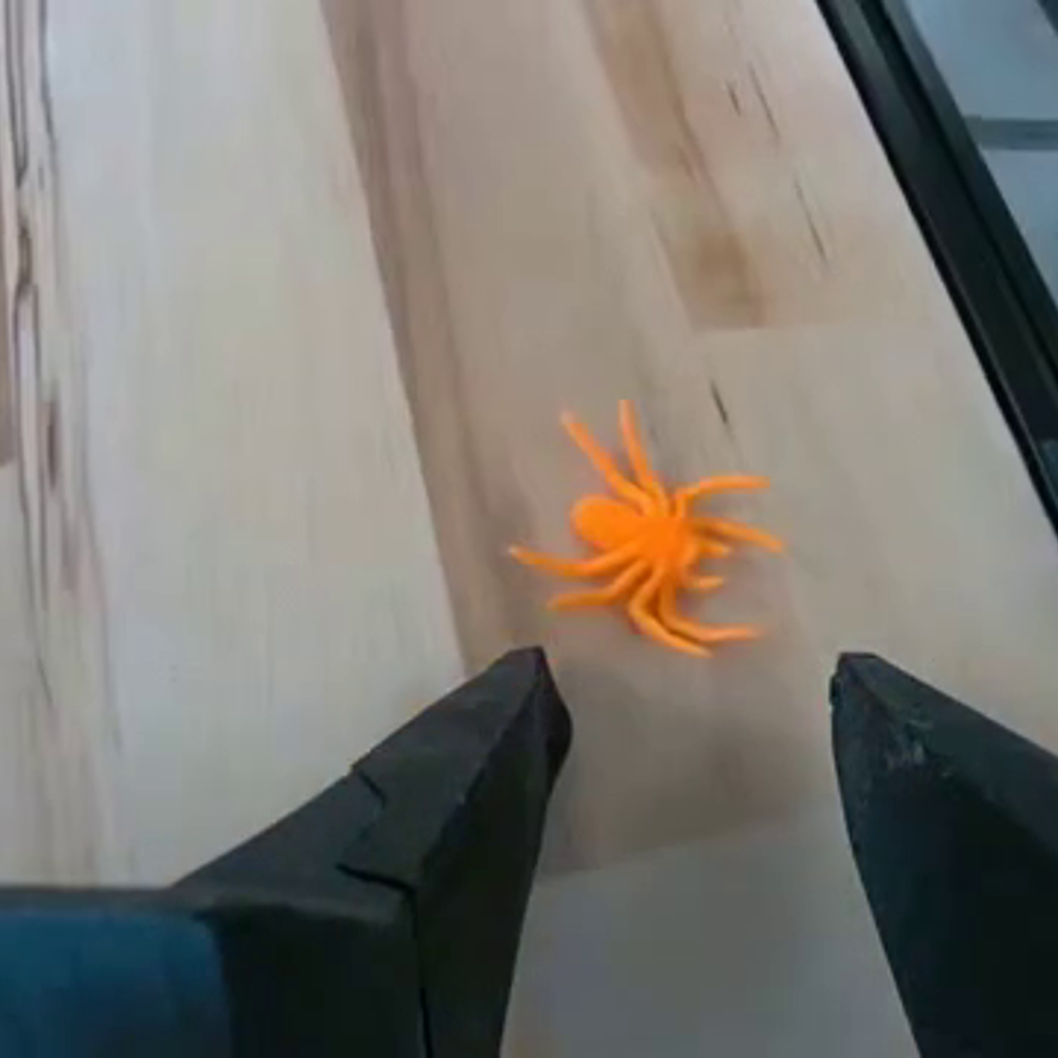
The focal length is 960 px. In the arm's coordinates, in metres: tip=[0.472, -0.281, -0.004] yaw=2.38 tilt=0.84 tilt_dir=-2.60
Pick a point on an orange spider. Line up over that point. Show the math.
Orange spider: pixel (650, 545)
Where the gripper would land: (676, 719)
Gap right in the picture ≈ -0.004 m
Gap up in the picture ≈ 0.021 m
Picture right, in the arm's axes = (cos(yaw), sin(yaw)) = (cos(2.38), sin(2.38)) = (-0.724, 0.690)
Picture up, in the arm's axes = (-sin(yaw), cos(yaw)) = (-0.690, -0.724)
Move = gap right × picture right + gap up × picture up = -0.004 × (-0.724, 0.690) + 0.021 × (-0.690, -0.724) = (-0.012, -0.018) m
New position = tip + move = (0.472, -0.281) + (-0.012, -0.018) = (0.460, -0.299) m
Length of the move = √((-0.012)² + (-0.018)²) = 0.022 m
Lined up already (within 0.02 m)? 0.022 ≥ 0.02, so no
